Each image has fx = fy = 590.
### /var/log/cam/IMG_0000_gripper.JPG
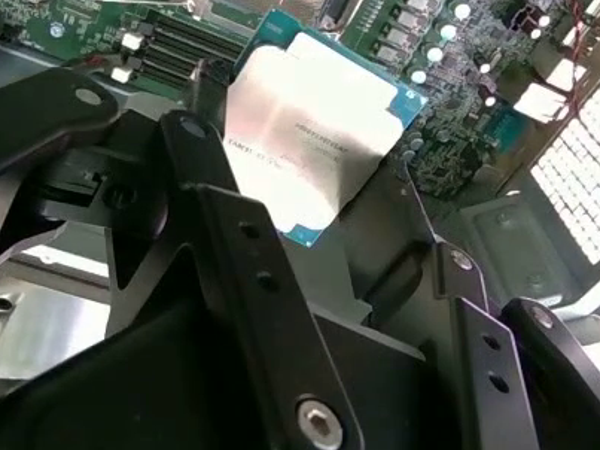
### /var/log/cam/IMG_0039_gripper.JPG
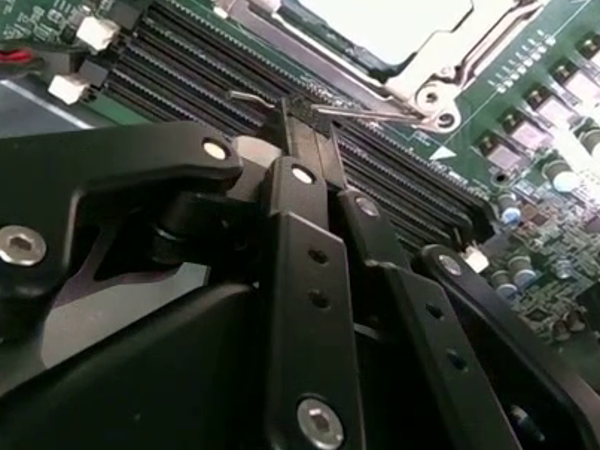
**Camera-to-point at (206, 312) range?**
8.5 centimeters

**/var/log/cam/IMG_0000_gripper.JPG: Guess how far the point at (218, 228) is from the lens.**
8.7 centimeters

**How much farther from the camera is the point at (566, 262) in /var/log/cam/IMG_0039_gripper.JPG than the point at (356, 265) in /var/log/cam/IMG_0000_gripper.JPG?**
9.0 centimeters

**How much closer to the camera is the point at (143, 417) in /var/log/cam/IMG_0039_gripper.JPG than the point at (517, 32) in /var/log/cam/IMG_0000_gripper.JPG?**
25.0 centimeters

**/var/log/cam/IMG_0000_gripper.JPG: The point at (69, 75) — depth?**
10.5 centimeters

